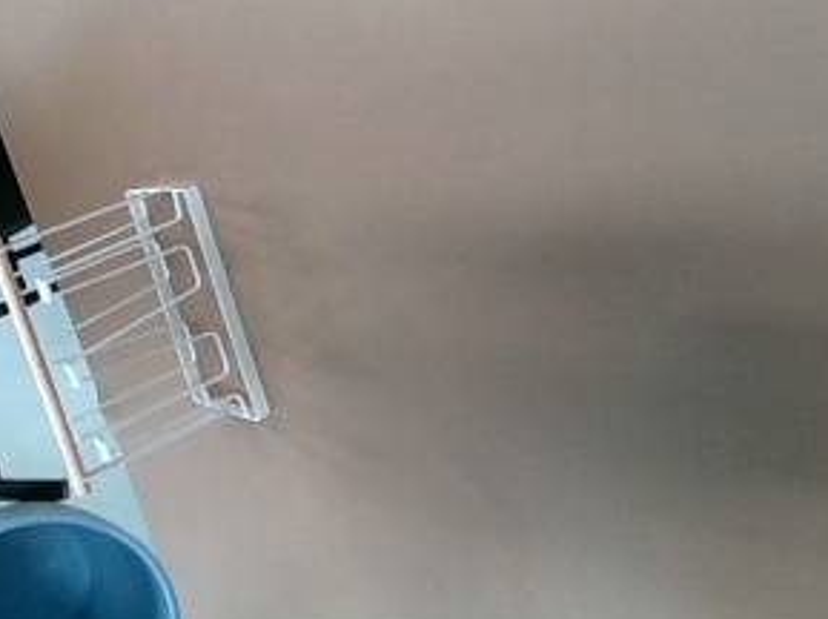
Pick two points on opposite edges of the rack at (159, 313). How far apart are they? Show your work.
Real size ≈ 27.7 cm
Edge pixels: (89, 212), (174, 441)
Apparent size = √((174 − 89)² + (441 − 212)²) = 244 px
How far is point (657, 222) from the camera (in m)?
0.563
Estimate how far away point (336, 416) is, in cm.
93.1
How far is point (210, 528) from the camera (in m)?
1.296
